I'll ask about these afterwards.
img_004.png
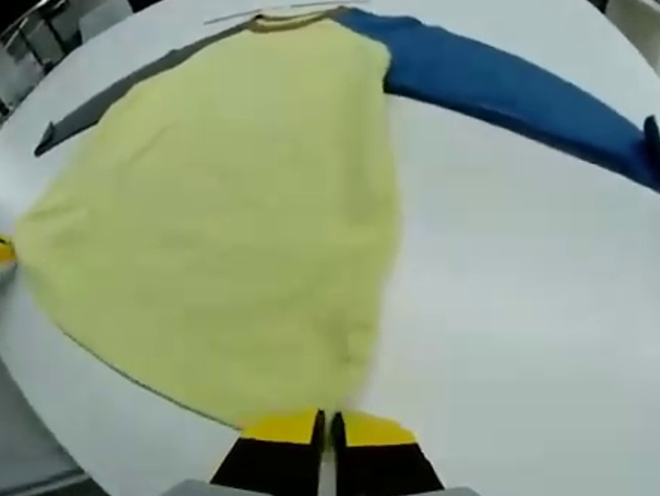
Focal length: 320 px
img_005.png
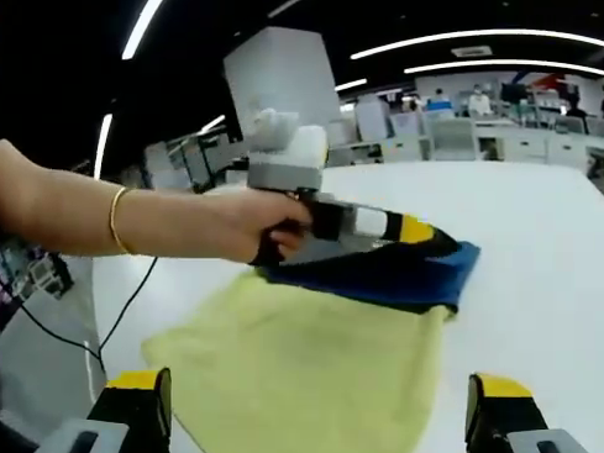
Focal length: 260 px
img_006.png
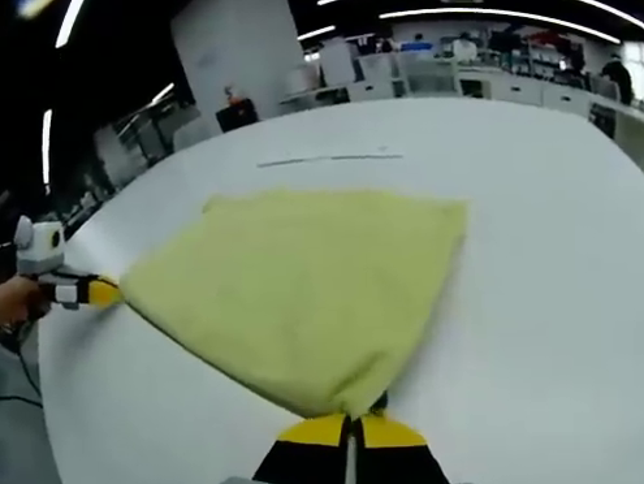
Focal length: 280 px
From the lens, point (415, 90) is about 192.2 centimeters away.
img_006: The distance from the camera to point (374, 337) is 14.2 centimeters.
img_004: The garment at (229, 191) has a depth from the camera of 19.5 centimeters.
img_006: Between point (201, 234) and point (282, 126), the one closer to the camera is point (201, 234).
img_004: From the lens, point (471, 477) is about 9.9 centimeters away.
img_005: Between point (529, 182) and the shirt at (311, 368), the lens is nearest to the shirt at (311, 368).
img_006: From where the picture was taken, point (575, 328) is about 11.0 centimeters away.
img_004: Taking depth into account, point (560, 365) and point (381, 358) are 8.8 centimeters apart.
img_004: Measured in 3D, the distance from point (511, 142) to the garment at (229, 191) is 19.0 centimeters.
